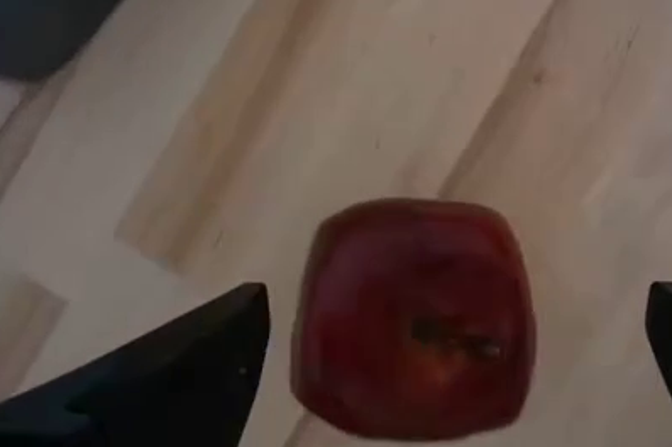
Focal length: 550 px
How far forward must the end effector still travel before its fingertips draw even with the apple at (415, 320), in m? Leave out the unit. 0.006
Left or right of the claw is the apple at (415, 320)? left
